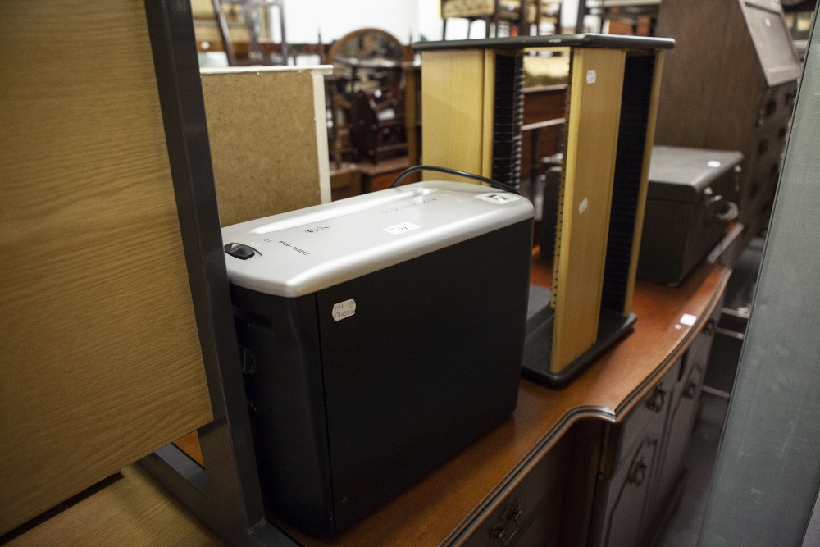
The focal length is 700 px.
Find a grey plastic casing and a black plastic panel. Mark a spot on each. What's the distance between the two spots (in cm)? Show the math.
Grey plastic casing: at (365, 234), depth ~ 76.9 cm
Black plastic panel: at (628, 178), depth ~ 116.2 cm
Gap in the image plane ~ 42.8 cm
Depth gap = 116.2 - 76.9 = 39.3 cm
Distance = sqrt(gap in the image plane**2 + depth gap**2) = sqrt(42.8**2 + 39.3**2) = 58.1 cm
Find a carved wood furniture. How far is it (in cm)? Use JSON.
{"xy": [368, 96], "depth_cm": 307.1}
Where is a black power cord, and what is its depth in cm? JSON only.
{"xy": [456, 173], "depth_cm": 98.4}
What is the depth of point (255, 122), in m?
0.961
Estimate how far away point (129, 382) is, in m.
0.658
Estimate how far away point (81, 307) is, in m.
0.616
